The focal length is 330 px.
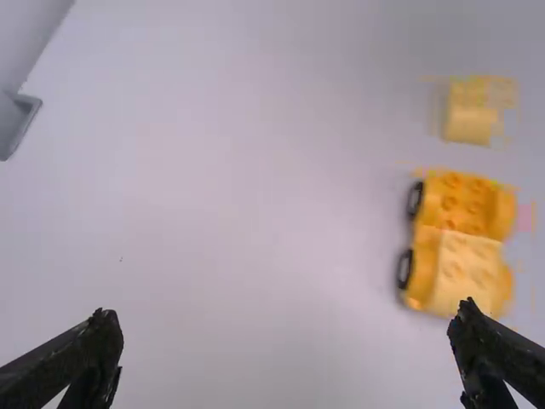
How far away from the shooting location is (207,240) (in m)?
0.246

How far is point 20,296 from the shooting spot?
24.6 cm

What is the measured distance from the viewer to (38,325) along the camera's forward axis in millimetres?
239

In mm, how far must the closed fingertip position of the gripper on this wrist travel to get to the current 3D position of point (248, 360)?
143

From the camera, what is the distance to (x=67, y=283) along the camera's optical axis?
24.6 centimetres

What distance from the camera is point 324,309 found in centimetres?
22.4

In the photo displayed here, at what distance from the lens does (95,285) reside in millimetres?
243

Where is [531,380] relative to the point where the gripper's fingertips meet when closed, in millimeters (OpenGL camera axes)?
(50, 0, 29)

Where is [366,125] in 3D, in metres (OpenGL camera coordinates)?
(0.069, 0.065, -0.263)

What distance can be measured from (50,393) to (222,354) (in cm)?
16.6

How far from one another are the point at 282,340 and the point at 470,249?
0.425 ft

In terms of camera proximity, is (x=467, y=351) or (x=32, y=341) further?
(x=32, y=341)

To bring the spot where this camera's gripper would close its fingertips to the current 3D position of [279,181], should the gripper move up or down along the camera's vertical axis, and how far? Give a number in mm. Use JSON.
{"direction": "up", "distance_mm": 54}

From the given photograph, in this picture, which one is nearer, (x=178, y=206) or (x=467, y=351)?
(x=467, y=351)

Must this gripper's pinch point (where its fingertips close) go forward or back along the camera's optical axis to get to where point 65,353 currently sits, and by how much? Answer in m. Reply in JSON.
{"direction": "back", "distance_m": 0.024}

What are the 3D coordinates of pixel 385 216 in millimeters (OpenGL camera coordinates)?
(76, -6, -240)

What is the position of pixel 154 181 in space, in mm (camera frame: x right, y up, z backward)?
(-100, 21, -265)

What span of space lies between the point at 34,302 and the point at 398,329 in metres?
0.262

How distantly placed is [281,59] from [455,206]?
187 millimetres

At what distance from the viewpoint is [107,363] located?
0.288ft

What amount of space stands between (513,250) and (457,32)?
188 millimetres

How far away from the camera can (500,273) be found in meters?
0.188

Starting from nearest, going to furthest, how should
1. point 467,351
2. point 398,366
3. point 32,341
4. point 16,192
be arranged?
point 467,351, point 398,366, point 32,341, point 16,192

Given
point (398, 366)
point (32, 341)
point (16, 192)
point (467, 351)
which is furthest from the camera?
point (16, 192)

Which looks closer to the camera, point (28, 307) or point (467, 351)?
point (467, 351)

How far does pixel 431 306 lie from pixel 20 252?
0.299m

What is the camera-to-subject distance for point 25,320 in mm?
240
